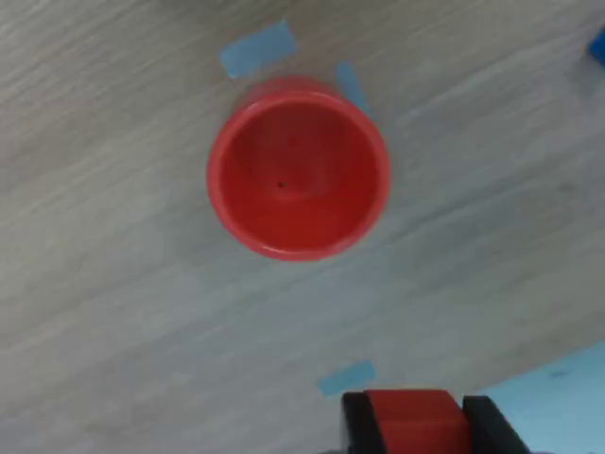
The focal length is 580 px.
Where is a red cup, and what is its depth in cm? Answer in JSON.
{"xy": [299, 161], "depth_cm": 36.5}
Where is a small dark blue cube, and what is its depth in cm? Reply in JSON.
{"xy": [597, 47], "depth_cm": 34.7}
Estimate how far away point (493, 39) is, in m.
0.35
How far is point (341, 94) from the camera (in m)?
0.35
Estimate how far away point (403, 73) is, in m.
0.35
